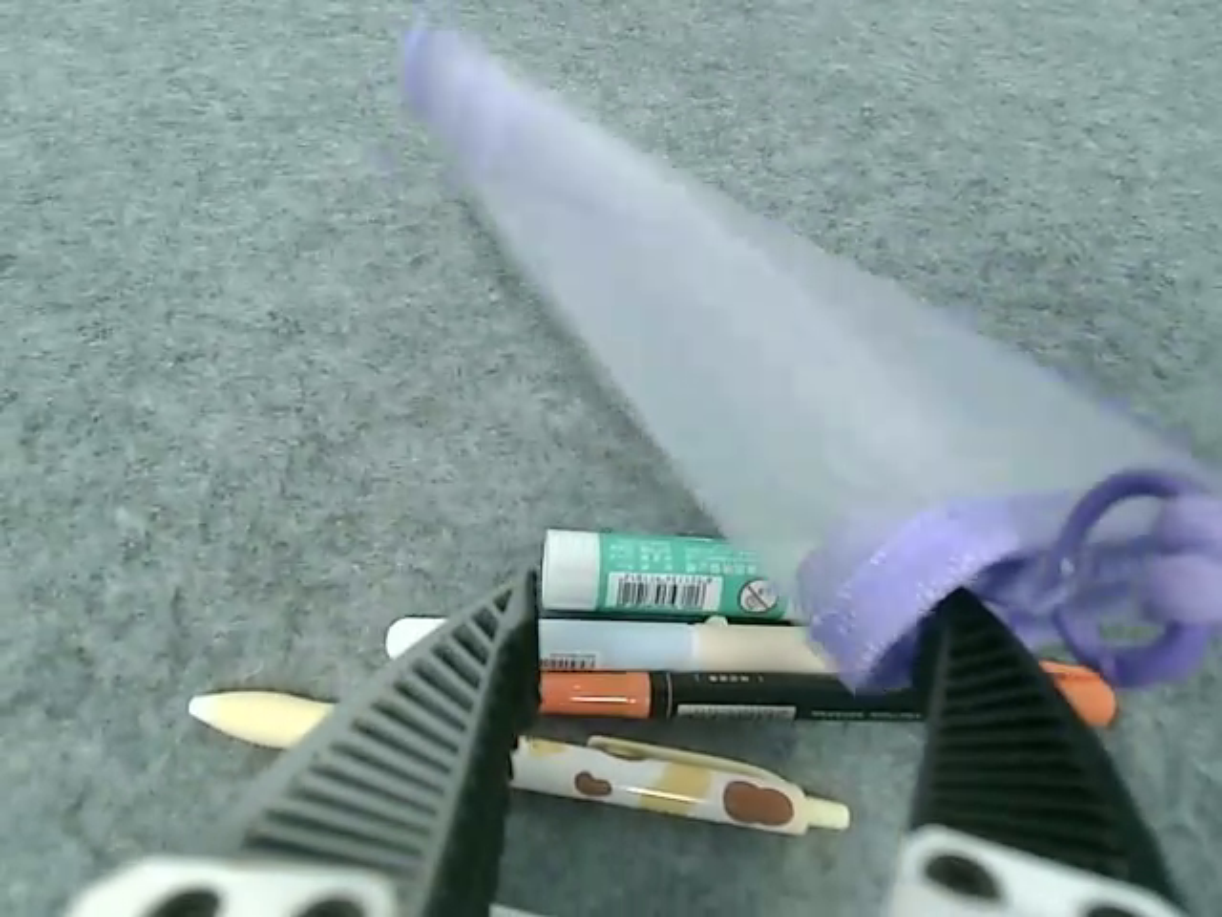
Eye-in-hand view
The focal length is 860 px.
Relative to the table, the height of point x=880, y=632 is 10 cm.
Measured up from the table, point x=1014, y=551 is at 10 cm.
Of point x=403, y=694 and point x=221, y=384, point x=221, y=384 is lower.
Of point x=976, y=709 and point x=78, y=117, point x=78, y=117 is lower.
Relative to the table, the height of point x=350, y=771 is 10 cm.
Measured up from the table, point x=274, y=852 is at 11 cm.
